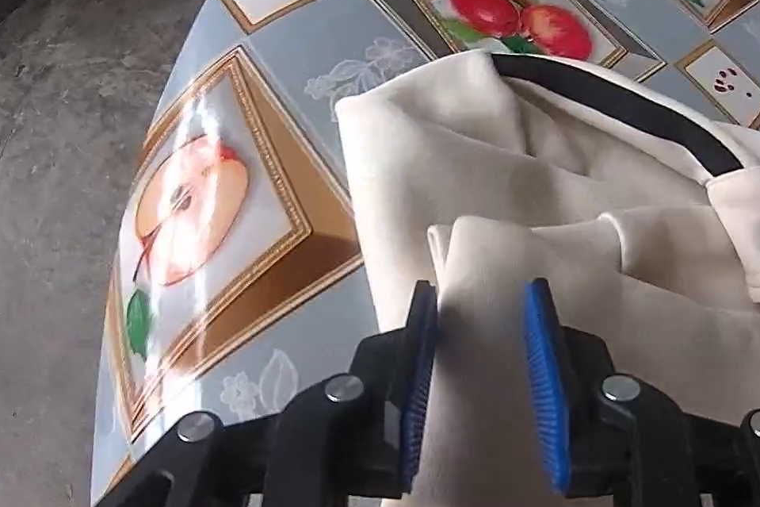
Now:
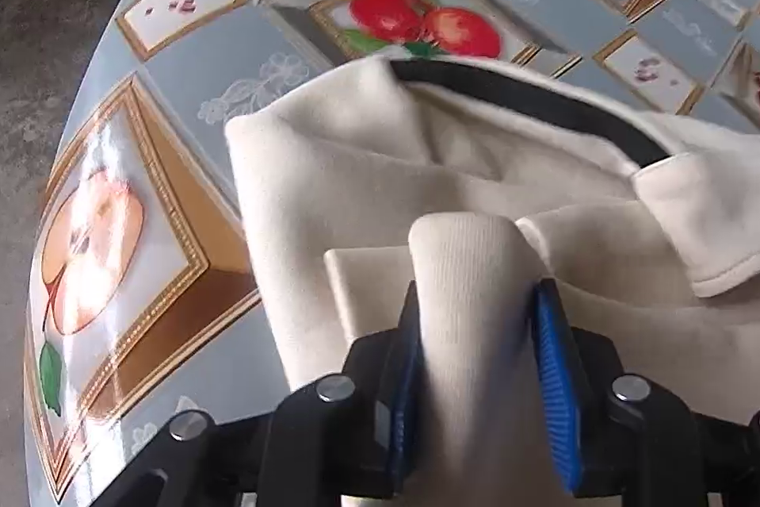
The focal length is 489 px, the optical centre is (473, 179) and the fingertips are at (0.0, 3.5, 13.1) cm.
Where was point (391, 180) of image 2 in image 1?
[488, 166]
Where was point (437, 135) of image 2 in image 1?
[531, 128]
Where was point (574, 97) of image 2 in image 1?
[657, 102]
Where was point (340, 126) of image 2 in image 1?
[443, 112]
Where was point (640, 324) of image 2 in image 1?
[700, 322]
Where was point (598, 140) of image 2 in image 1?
[677, 145]
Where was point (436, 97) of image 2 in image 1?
[532, 92]
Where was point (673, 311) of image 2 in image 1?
[730, 313]
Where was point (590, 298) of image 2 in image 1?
[660, 293]
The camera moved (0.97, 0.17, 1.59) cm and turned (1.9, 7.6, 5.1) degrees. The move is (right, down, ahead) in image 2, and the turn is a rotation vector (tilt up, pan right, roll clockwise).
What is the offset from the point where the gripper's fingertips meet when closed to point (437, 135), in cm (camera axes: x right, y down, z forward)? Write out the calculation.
Match in image 1: (531, 128)
Lens distortion: small
Without the rotation = (531, 128) rotated by (-1.9, -7.6, -5.1) degrees = (462, 143)
Parallax in x = 462 - 437 = 25 px
Pixels from centre = 462 - 473 = -11 px
Depth = (focal length * move right - pixels from centre * move ahead) / parallax = (489 * 0.97 - (-11) * 1.59) / 25 = (474.33 - (-17.49)) / 25 = 491.82 / 25 = 19.7 cm
Right of the camera = (x - centre x) * depth / focal length = (437 - 473) * 19.7 / 489 = -1.5 cm
Down from the camera = (y - centre y) * depth / focal length = (135 - 179) * 19.7 / 489 = -1.8 cm
From the fingertips = (right, down, depth) - fingertips = (-1.5, -1.8, 19.7) - (0.0, 3.5, 13.1) = (-1.5, -5.3, 6.6) cm
Between the fingers? no
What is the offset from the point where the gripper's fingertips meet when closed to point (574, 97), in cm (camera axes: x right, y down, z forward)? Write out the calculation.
Match in image 1: (657, 102)
Lens distortion: too large to triangulate
Depth ~ 19.5 cm
Right of the camera ~ 4.2 cm
Down from the camera ~ -3.3 cm
From the fingertips = (right, down, depth) - fingertips = (4.2, -3.3, 19.5) - (0.0, 3.5, 13.1) = (4.2, -6.8, 6.4) cm
Between the fingers? no
